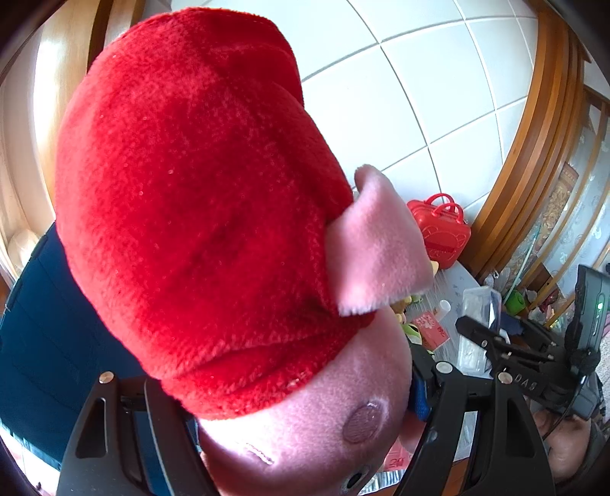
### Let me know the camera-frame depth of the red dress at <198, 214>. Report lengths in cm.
5.0 cm

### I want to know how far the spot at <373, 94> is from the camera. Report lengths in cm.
60.2 cm

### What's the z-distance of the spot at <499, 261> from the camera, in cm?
122.1 cm

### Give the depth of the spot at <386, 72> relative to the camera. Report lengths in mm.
545 mm

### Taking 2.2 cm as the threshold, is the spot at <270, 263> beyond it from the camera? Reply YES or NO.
YES

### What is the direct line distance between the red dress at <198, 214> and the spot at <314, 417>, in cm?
6.1 cm

